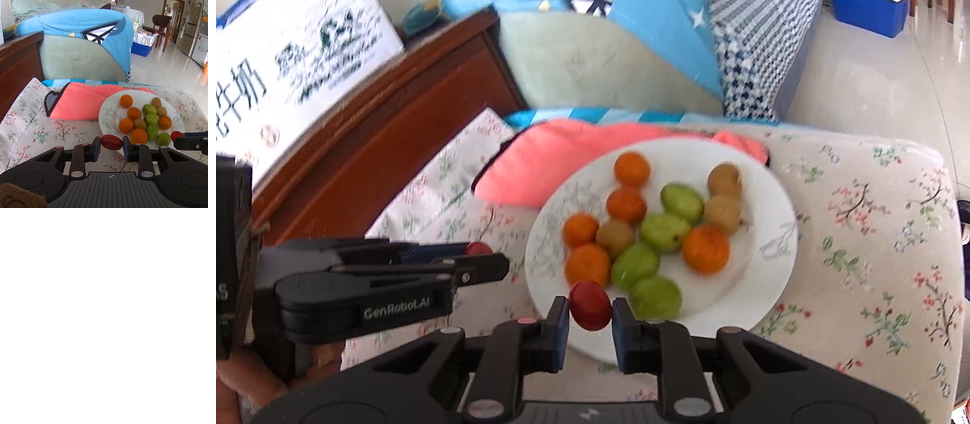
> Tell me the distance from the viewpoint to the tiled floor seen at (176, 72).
about 136.7 cm
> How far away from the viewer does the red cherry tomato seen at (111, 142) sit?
about 13.0 cm
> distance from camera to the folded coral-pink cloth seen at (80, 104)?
about 26.9 cm
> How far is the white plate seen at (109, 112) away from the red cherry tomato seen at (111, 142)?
about 13.3 cm
